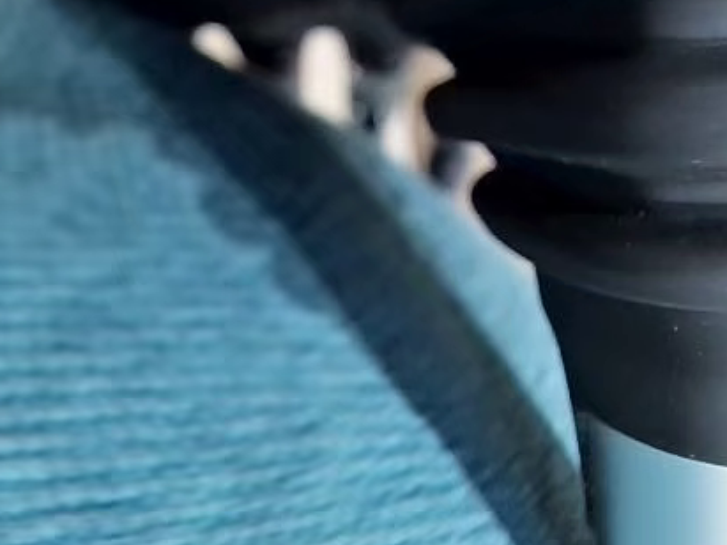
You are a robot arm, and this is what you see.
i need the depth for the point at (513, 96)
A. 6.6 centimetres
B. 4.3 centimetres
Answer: A
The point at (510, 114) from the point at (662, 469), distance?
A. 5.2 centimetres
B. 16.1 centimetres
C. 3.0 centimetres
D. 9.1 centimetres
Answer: A
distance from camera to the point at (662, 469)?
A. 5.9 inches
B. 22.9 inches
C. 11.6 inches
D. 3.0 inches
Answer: D
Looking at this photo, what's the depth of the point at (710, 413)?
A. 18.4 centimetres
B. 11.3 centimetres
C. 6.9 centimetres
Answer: C
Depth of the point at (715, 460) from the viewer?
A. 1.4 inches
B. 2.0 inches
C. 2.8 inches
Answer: C
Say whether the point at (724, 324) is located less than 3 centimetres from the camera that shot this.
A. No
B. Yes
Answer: A
